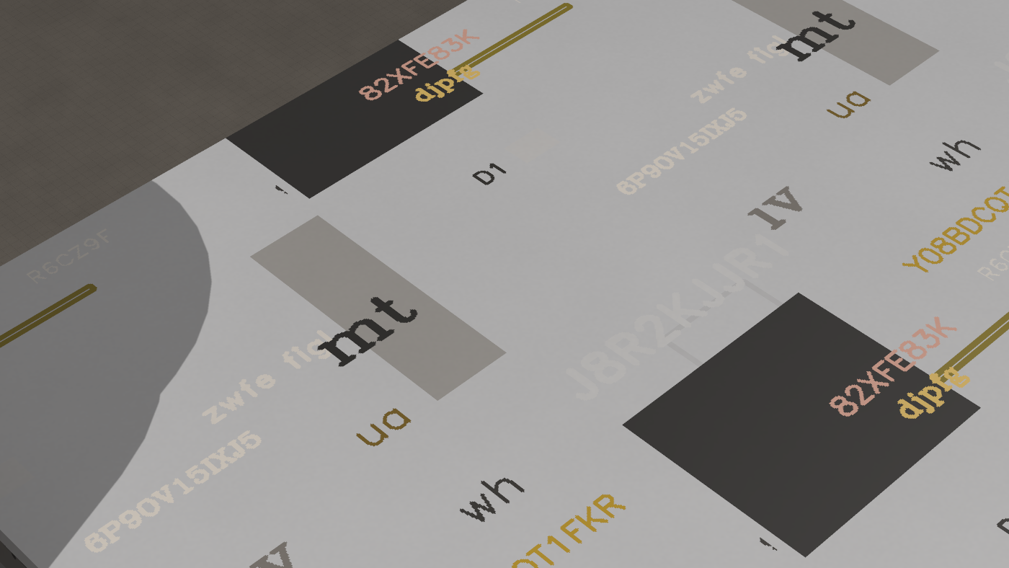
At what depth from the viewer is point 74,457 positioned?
0.274 metres

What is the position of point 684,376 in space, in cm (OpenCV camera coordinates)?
(2.6, 1.3, 28.2)

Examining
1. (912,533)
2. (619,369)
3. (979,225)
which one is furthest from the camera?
(979,225)

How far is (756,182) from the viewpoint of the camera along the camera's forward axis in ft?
1.026

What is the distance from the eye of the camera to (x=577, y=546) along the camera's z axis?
0.260 meters

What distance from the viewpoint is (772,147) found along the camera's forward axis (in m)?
0.319

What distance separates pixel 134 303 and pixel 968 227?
127 mm

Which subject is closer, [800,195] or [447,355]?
[447,355]

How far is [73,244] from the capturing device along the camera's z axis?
0.306 metres

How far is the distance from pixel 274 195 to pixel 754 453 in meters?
0.090

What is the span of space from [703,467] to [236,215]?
0.088 meters

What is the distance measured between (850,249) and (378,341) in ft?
0.239

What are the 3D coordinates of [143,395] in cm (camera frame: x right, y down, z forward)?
(-5.1, 1.6, 28.3)

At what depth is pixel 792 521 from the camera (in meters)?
0.262

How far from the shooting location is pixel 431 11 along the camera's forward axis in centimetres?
180.7

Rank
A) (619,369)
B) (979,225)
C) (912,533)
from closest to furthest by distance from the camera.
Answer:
1. (912,533)
2. (619,369)
3. (979,225)

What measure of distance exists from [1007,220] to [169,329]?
128 mm

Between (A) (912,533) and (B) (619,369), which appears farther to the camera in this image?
(B) (619,369)

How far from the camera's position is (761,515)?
10.37 inches

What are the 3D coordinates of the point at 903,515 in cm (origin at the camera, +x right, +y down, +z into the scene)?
(5.3, 3.1, 26.3)

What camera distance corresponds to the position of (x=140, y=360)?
0.288 meters

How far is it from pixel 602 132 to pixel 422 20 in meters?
1.493
